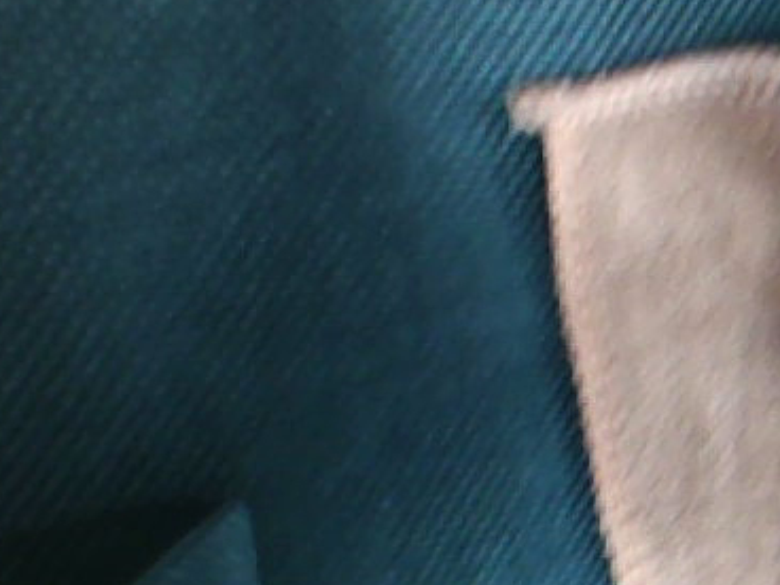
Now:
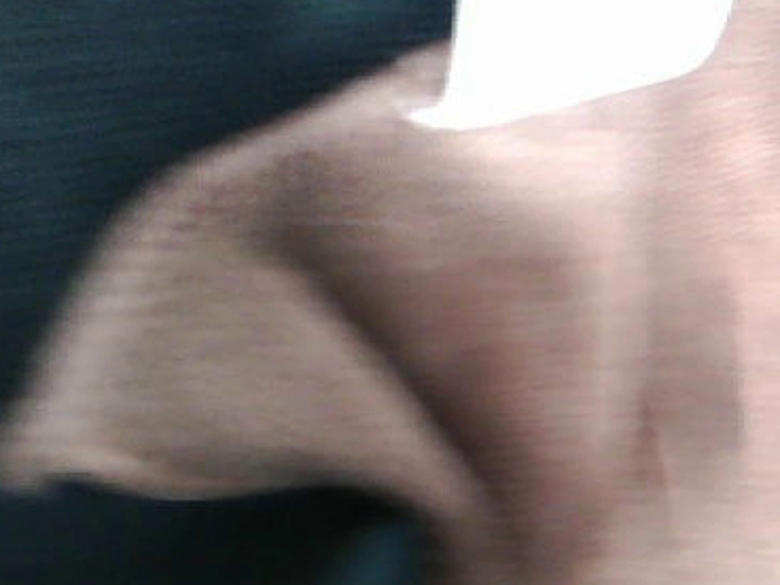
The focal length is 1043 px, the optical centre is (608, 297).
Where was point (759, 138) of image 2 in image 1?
out of view
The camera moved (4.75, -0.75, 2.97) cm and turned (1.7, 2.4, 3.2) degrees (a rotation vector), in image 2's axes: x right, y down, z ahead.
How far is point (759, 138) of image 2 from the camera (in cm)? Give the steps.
Match in image 1: out of view, so can't triangulate
Depth ≈ 14.0 cm
